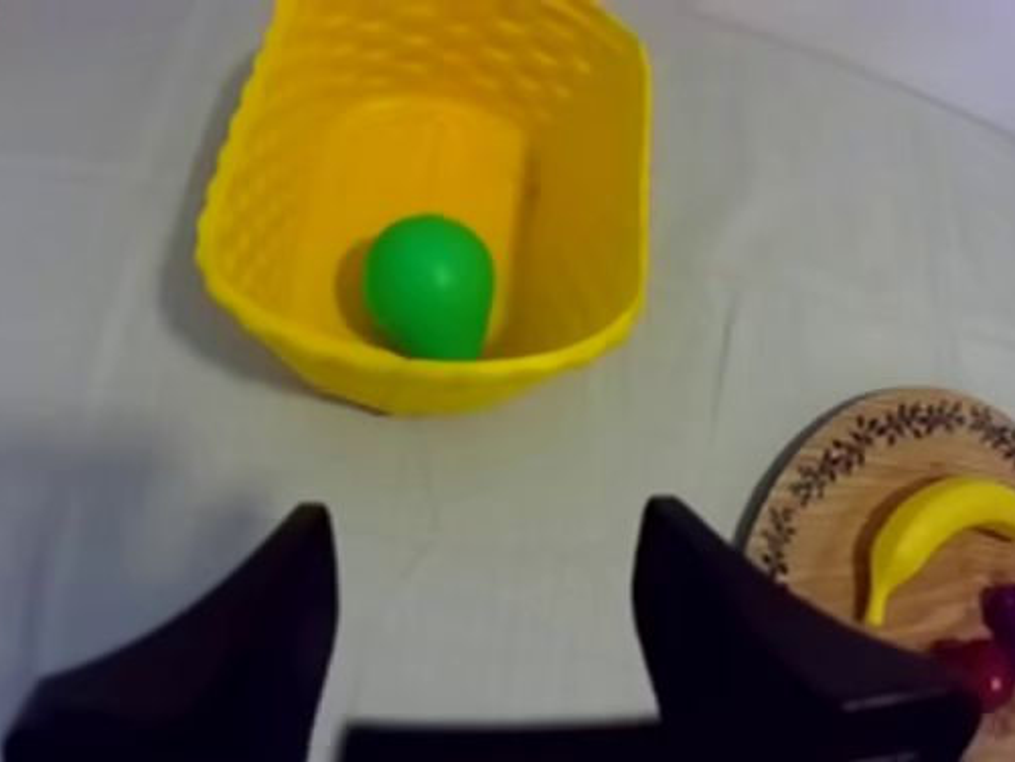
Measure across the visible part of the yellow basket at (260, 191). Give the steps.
True size ≈ 19.6 cm
Edges: (203, 207), (647, 207)
Size in the image = 647 − 203 = 444 px
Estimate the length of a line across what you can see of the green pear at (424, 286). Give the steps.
True size ≈ 6.7 cm
Edges: (363, 286), (495, 286)
Size in the image = 495 − 363 = 132 px
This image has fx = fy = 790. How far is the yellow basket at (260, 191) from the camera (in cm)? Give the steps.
Depth = focal length × true size ÷ size in the image = 790 × 19.6 ÷ 444 = 34.9 cm
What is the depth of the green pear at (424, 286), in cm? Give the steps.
Depth = focal length × true size ÷ size in the image = 790 × 6.7 ÷ 132 = 40.1 cm
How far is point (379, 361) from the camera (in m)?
0.298
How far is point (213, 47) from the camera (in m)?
0.476
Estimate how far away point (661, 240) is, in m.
0.481
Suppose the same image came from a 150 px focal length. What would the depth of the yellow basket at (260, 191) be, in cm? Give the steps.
Depth = focal length × true size ÷ size in the image = 150 × 19.6 ÷ 444 = 6.6 cm
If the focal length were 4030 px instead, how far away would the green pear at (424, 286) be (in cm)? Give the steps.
Depth = focal length × true size ÷ size in the image = 4030 × 6.7 ÷ 132 = 204.6 cm
